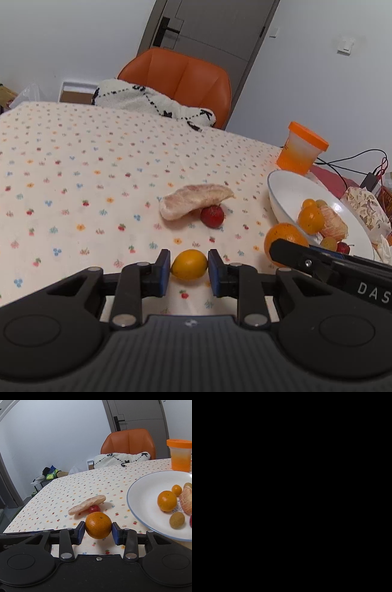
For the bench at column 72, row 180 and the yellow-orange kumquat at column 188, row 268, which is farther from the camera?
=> It's the bench.
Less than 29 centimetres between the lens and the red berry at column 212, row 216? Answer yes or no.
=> Yes.
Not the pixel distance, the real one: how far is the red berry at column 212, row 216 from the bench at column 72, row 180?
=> Just about 15.2 centimetres.
